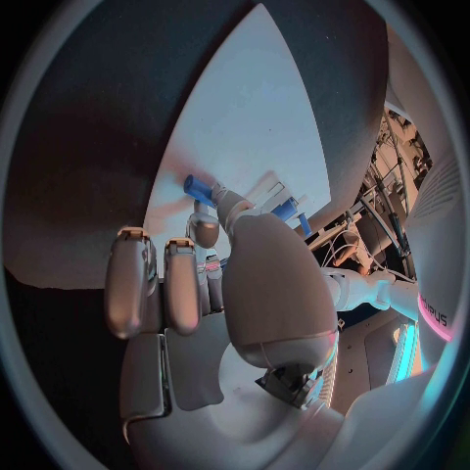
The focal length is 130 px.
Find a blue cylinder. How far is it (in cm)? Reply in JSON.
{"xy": [198, 190], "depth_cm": 11.0}
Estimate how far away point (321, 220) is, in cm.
45.5
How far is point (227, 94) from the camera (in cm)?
6.6
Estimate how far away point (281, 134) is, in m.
0.103
